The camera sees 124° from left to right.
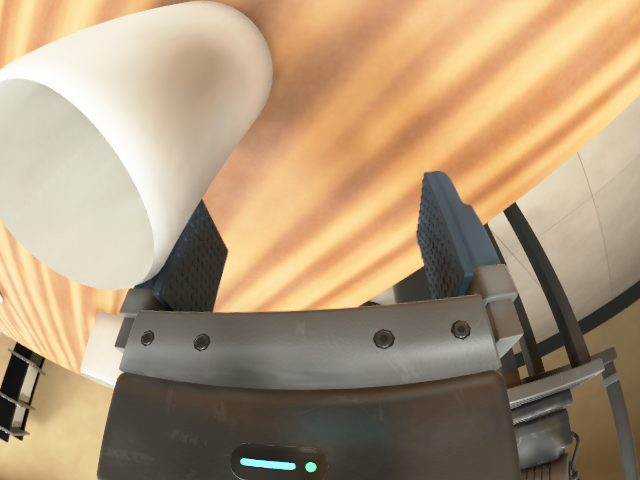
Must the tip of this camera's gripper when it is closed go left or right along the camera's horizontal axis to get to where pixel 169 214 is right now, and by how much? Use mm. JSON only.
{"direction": "left", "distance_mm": 33}

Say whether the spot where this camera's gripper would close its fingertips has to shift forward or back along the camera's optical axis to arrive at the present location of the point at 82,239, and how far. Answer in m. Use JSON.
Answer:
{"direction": "back", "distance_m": 0.040}

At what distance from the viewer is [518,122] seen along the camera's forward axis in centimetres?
16.0

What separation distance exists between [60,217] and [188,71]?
0.262 ft

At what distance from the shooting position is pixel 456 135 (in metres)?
0.173

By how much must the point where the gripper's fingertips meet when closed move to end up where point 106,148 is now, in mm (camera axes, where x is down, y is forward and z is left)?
(-35, -15, 104)

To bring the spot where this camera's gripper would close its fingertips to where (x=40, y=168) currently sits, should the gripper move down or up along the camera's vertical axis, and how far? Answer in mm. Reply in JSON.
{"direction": "up", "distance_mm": 17}

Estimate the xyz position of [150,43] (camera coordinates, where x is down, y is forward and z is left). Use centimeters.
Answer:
(-5.3, 5.8, 4.6)

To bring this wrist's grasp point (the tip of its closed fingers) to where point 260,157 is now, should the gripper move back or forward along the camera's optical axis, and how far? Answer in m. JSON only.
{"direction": "forward", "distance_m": 0.060}

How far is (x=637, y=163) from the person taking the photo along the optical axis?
906 millimetres

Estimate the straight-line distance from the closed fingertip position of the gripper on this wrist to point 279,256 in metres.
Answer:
0.142

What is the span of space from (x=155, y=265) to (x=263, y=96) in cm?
10.6

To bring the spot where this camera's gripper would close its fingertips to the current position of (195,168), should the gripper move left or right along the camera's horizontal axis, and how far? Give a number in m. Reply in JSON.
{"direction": "left", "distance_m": 0.031}

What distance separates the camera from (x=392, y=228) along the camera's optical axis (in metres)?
0.238

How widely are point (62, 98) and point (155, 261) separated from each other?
0.089 metres

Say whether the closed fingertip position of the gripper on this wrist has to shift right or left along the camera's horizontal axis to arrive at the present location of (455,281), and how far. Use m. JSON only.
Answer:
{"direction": "right", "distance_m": 0.044}

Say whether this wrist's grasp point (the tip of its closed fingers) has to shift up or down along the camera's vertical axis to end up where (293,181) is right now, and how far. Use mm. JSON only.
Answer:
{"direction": "up", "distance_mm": 30}

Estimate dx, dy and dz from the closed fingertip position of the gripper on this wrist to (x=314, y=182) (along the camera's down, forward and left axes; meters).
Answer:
(-0.030, 0.075, 0.001)

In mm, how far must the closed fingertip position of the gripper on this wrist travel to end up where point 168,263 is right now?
65

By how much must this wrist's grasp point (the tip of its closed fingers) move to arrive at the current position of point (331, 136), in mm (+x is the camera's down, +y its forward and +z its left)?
(-54, 48, -10)
